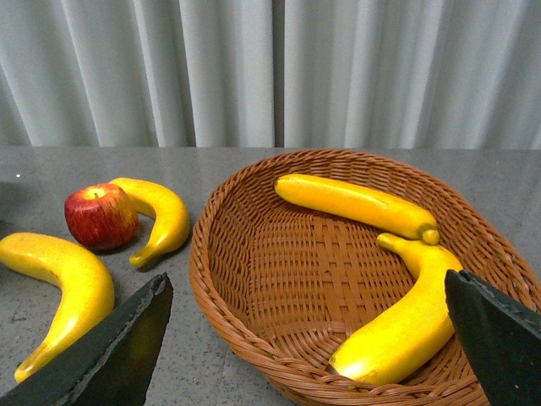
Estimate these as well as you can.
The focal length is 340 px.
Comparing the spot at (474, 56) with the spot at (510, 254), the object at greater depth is the spot at (474, 56).
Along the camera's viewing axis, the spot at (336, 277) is 31.7 centimeters out.
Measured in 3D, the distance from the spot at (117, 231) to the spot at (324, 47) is 46.6 centimeters.
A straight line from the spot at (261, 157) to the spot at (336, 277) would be 34.1 centimeters long.
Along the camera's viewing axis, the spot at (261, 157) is 61.0 centimeters out.
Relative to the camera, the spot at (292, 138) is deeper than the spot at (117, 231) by 30.9 centimeters.
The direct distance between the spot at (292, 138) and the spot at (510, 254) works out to 46.4 centimeters.
